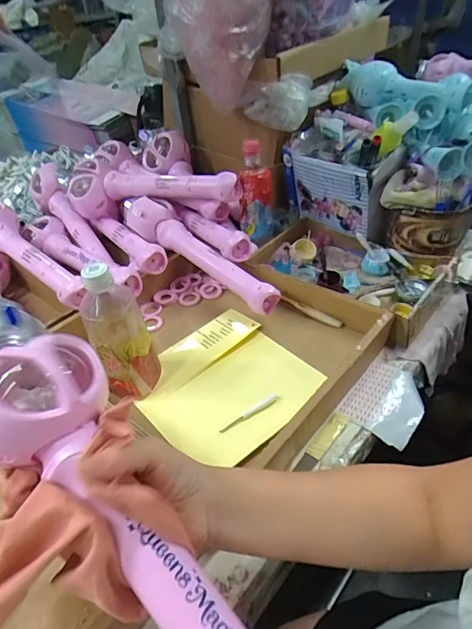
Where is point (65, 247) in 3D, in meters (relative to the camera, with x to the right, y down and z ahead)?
(-0.303, -0.120, 0.748)

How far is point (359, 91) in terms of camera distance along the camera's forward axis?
765 millimetres

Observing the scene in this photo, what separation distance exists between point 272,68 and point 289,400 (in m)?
0.518

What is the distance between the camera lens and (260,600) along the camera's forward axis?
37.7 centimetres

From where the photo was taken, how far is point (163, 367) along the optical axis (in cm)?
58.9

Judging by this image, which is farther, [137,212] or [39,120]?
[39,120]

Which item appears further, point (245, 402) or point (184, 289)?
point (184, 289)

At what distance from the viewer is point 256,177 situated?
2.372ft

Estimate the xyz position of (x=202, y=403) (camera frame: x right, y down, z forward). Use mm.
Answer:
(-43, 113, 534)

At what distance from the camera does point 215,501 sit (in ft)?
0.989

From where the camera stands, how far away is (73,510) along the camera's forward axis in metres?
0.248

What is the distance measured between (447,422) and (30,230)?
3.116 ft

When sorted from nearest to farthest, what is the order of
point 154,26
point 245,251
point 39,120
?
point 245,251, point 154,26, point 39,120

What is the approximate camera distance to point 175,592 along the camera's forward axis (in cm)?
24.8

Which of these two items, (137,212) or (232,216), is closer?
(137,212)

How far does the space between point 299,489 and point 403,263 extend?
50.6 centimetres

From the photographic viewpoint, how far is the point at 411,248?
709 millimetres

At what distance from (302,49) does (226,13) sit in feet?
0.456

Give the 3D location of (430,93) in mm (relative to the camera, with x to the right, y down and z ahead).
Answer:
(316, -359, 686)

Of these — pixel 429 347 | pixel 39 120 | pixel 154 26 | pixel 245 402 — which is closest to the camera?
pixel 245 402

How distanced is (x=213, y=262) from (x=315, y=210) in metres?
0.249

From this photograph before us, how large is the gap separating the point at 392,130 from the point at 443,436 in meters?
0.674

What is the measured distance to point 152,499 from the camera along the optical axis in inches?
10.33
